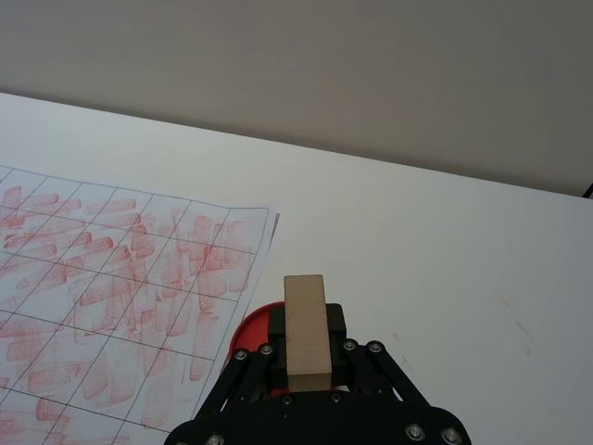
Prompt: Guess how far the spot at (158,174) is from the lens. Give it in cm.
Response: 30.7 centimeters.

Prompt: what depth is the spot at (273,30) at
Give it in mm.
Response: 276 millimeters.

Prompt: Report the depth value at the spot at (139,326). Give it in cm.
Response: 22.3 centimeters.

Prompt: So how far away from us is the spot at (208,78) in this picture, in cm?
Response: 32.6 centimeters.

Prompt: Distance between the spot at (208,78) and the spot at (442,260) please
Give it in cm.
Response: 24.9 centimeters.

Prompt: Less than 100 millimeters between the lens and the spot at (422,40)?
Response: No.

